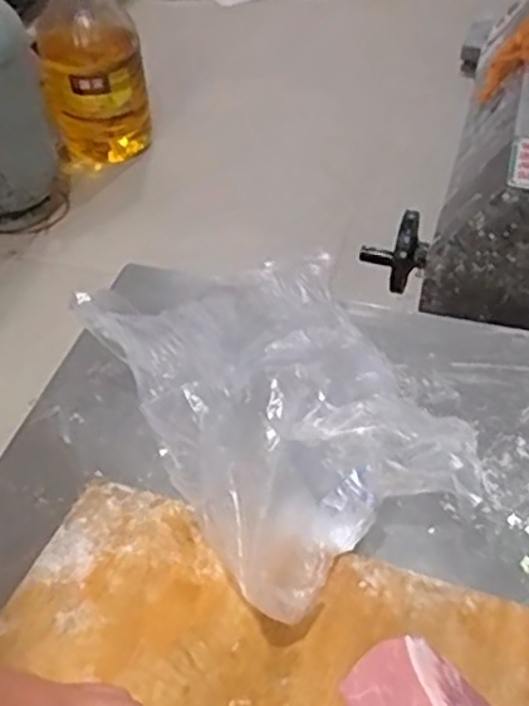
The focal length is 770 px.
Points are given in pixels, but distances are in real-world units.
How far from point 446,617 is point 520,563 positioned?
0.280 feet

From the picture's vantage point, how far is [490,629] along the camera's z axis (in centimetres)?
46.8

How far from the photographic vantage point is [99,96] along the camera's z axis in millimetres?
2393

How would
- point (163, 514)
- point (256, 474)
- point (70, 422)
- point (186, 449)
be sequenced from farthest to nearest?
1. point (70, 422)
2. point (163, 514)
3. point (186, 449)
4. point (256, 474)

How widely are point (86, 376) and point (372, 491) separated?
275mm

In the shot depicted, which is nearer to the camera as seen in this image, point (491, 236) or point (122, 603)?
point (122, 603)

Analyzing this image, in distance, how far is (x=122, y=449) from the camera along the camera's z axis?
2.005ft

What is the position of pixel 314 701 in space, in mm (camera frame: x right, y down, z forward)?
(29, 204, 439)

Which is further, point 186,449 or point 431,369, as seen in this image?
point 431,369

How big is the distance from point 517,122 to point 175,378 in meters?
0.554

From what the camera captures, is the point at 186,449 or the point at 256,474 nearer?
the point at 256,474

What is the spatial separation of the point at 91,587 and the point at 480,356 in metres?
0.386

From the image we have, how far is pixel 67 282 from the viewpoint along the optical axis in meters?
2.237

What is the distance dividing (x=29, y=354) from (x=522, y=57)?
1.591 m

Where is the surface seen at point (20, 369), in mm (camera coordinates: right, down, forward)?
(-660, 51, 2176)

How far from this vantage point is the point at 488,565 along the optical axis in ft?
1.730

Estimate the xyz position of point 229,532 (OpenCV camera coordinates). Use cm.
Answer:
(-2.0, 10.3, 44.1)

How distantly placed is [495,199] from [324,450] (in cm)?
40.1

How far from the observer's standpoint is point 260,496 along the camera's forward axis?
17.09 inches

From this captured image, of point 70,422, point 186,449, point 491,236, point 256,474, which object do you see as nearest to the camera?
point 256,474

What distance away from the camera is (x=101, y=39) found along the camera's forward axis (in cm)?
233.9

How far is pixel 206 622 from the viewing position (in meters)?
0.479

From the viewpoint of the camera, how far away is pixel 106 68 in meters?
2.380
